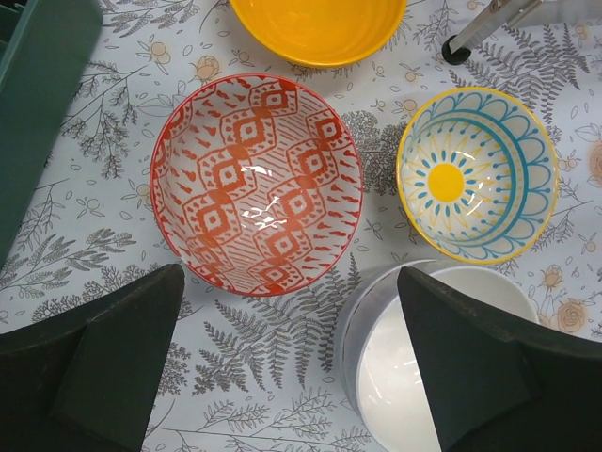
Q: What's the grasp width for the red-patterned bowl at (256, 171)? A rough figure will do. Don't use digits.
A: One hundred sixteen millimetres
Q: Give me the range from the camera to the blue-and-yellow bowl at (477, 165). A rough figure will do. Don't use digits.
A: Two hundred ninety-six millimetres
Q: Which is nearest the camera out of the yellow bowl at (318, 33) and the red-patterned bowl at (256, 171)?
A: The red-patterned bowl
